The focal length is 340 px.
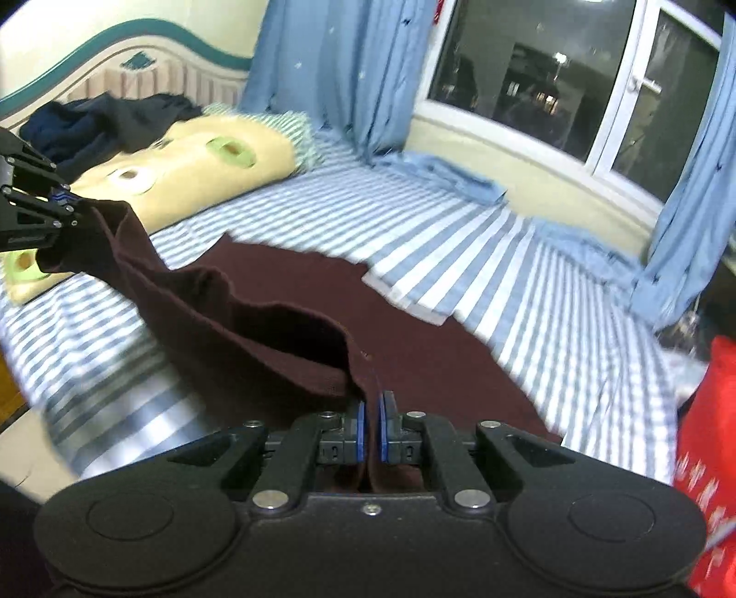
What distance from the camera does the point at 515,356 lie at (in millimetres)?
610

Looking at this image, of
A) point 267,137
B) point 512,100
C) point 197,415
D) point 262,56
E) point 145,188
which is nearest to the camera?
point 197,415

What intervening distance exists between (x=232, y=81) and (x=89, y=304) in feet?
4.770

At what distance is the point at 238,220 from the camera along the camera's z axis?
0.766 meters

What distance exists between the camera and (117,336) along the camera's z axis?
0.430 m

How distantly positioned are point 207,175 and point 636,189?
153.0cm

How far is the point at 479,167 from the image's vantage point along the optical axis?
1280 millimetres

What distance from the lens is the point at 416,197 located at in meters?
1.128

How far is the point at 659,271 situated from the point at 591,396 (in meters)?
0.710

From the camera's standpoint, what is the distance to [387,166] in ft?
4.225

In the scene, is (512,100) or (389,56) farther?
(512,100)

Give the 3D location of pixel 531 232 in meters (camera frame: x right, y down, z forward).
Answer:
(0.586, -0.311, 1.148)

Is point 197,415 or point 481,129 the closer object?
point 197,415

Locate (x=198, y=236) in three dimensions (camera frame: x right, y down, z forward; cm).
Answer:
(-38.6, -17.9, 68.0)

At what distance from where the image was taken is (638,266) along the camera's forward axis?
3.199 feet

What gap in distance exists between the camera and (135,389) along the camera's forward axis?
1.216 ft

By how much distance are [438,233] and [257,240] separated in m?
0.488
